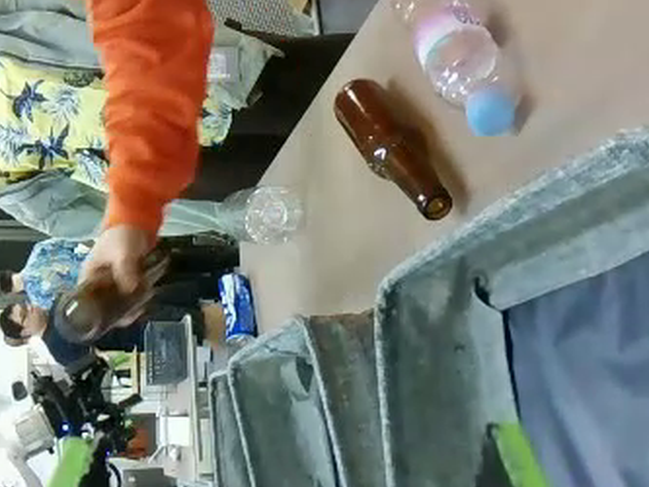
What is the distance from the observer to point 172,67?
2.270 ft

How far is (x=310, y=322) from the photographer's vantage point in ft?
1.856

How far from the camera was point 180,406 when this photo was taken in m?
2.472

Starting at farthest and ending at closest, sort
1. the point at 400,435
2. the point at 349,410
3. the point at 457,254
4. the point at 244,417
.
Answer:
the point at 244,417 → the point at 349,410 → the point at 400,435 → the point at 457,254

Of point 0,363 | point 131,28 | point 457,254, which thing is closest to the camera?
point 457,254

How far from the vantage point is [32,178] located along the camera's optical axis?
4.404 feet

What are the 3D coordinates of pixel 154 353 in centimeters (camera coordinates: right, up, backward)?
(-64.8, -42.4, -261.4)

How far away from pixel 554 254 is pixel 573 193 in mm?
109

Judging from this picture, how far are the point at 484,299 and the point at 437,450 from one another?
111 millimetres

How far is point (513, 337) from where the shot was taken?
465 millimetres

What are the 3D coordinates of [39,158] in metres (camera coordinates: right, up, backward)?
(-0.552, 0.166, -1.281)

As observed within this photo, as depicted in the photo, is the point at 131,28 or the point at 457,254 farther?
the point at 131,28

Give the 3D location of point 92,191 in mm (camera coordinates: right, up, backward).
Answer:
(-491, 110, -1429)

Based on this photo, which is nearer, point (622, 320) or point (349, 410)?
point (622, 320)

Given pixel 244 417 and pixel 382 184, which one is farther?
pixel 244 417

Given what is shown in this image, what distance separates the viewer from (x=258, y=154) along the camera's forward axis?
4.361 feet

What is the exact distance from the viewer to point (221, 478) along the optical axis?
110.6 centimetres

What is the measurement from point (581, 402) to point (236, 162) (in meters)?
1.017

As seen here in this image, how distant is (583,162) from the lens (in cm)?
28.6

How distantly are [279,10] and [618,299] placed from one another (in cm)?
278.4

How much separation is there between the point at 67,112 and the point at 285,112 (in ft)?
1.334

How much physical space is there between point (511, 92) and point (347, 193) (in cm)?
32.6

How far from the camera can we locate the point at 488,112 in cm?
44.7
